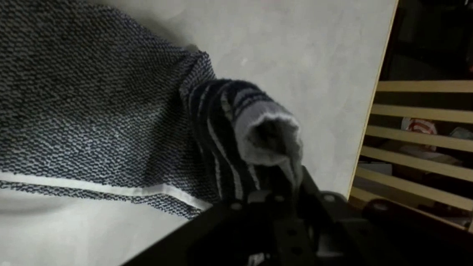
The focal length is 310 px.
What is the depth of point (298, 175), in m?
0.151
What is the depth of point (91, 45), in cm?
21.7
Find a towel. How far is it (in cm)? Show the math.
Position in the image: (106, 120)
Edges: (116, 199), (144, 27)
Apparent size = sqrt((144 - 116)^2 + (199 - 27)^2) = 174 px
Actual size: about 13.8 cm
Depth = focal length * actual size / apparent size = 310 * 13.8 / 174 = 24.6 cm
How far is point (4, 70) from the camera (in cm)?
19.3
